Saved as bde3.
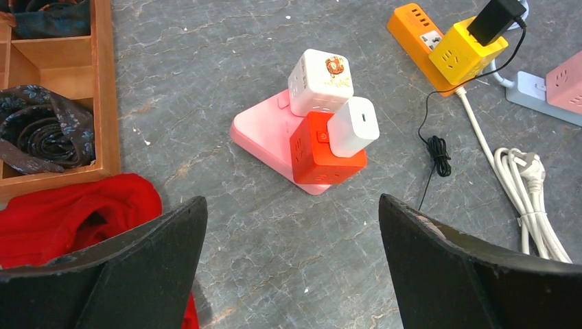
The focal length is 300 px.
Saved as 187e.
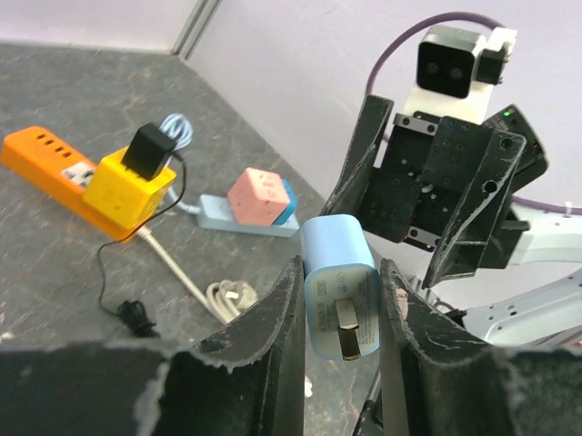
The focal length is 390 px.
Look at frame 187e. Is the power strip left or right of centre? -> left
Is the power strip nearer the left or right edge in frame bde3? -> right
